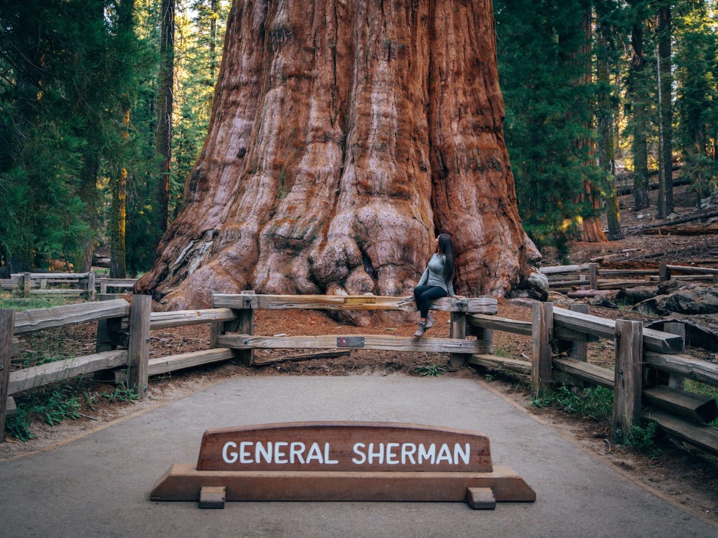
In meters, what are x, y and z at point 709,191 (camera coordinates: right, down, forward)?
(22.11, -4.90, 38.29)

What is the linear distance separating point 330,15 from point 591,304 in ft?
34.7

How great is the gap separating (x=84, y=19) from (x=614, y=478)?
32.3 feet

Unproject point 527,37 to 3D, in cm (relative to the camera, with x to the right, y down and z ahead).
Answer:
(611, -845, 2200)

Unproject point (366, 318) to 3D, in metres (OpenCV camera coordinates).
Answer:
(0.14, 0.98, 11.90)

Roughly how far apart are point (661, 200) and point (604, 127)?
550 centimetres

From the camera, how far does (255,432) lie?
14.1 feet

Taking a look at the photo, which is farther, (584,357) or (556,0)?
(556,0)

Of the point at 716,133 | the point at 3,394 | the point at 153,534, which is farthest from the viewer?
the point at 716,133

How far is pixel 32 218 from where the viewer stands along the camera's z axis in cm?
913

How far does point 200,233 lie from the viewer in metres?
13.7

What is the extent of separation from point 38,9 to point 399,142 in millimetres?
7444

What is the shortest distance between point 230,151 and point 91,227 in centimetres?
375

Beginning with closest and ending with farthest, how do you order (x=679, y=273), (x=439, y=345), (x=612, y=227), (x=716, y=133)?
(x=439, y=345) → (x=679, y=273) → (x=612, y=227) → (x=716, y=133)

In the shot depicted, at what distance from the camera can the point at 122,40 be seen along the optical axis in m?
9.81

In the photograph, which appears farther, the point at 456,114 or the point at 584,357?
the point at 456,114

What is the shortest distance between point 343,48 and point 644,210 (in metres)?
34.3

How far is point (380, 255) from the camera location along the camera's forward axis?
12.1 meters

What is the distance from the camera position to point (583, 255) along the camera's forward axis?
27.4 metres

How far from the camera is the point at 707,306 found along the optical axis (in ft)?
46.5

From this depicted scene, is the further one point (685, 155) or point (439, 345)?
point (685, 155)

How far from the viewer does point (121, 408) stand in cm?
700

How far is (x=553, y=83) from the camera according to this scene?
844 inches
